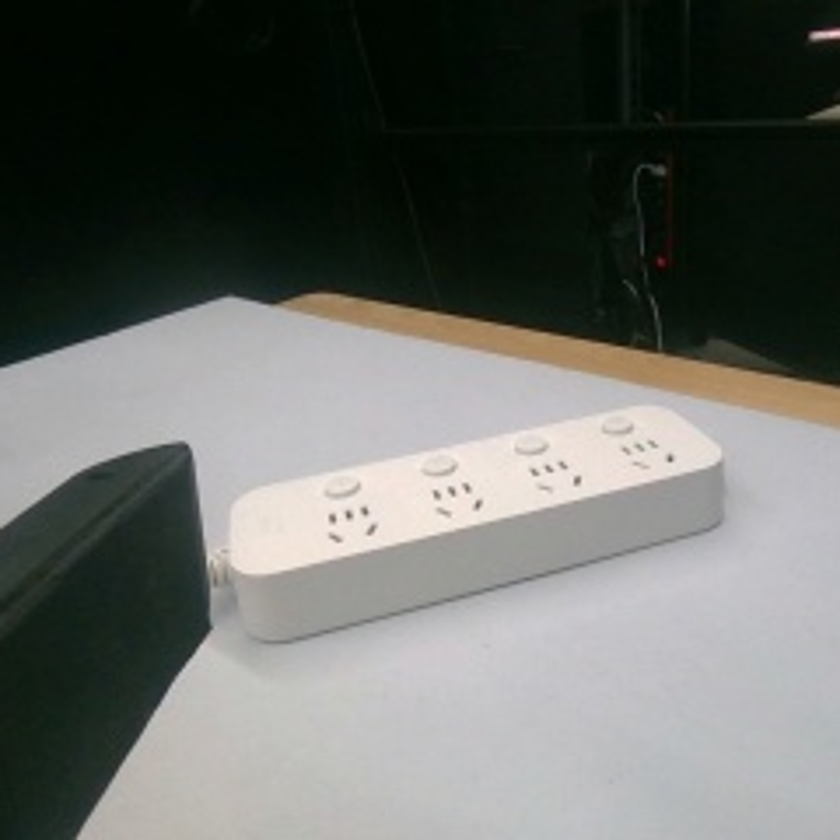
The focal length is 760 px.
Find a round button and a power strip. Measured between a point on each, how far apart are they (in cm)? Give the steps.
Round button: pixel (341, 488), depth ≈ 31.9 cm
Power strip: pixel (365, 540), depth ≈ 28.4 cm
Difference across the image ≈ 2.3 cm
Depth difference = 31.9 − 28.4 = 3.5 cm
Straight-line distance = √(difference across the image² + depth difference²) = √(2.3² + 3.5²) = 4.2 cm
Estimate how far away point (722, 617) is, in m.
0.275
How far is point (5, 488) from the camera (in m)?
0.411
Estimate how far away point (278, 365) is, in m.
0.564
